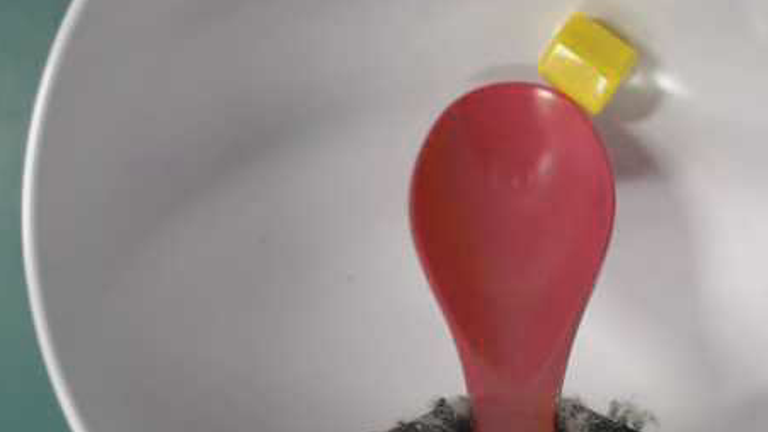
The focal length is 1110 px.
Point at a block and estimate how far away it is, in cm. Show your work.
Pixel: (584, 63)
Opposite edges: (553, 36), (618, 85)
Span in pixels = √((618 − 553)² + (85 − 36)²) = 81 px
Actual span ≈ 1.6 cm
Depth = focal length × actual span / span in pixels = 1110 × 1.6 / 81 = 21.9 cm
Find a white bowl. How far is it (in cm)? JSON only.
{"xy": [237, 318], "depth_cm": 22.8}
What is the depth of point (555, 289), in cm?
17.6
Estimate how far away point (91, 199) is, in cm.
20.0
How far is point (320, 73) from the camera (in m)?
0.23
